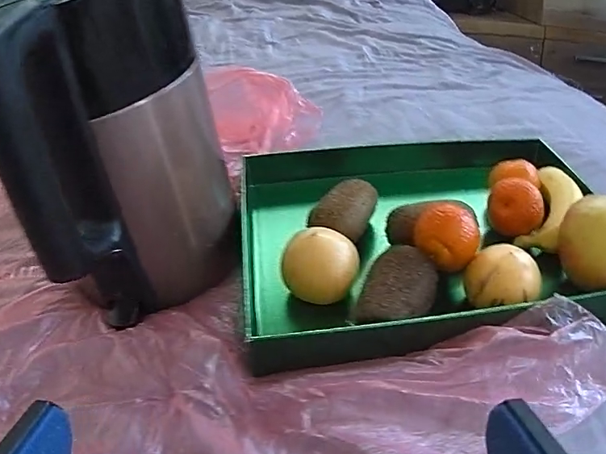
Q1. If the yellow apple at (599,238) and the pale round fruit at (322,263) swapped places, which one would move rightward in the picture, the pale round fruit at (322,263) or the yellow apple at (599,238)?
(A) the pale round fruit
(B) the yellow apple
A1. A

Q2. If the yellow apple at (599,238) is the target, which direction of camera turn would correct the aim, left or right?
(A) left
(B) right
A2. B

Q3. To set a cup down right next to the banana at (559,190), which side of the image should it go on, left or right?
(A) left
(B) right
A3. B

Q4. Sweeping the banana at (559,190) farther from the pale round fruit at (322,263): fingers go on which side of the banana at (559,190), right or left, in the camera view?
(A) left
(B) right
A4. A

